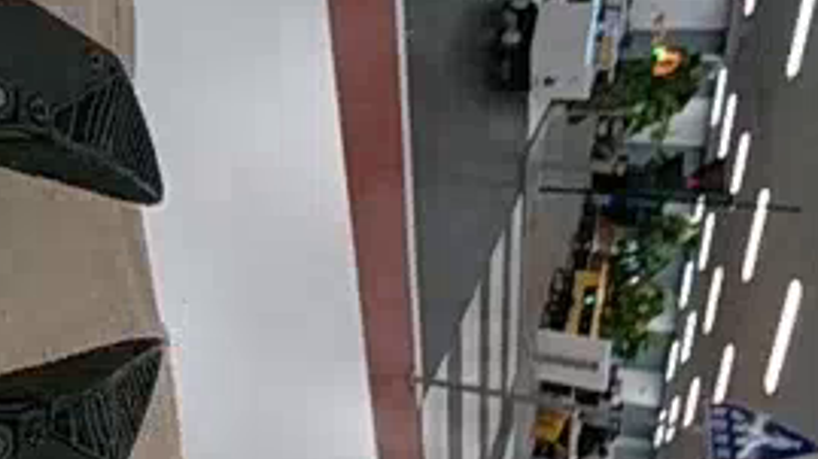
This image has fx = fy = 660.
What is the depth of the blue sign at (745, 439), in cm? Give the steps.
Physical size ≈ 44.3 cm
Edge pixels: (710, 439), (810, 439)
Size in pixels = 810 - 710 = 100 px
Depth = focal length · physical size / size in pixels = 660 · 44.3 / 100 = 292.4 cm
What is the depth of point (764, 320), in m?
7.092
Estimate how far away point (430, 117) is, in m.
3.641
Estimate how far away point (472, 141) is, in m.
4.558
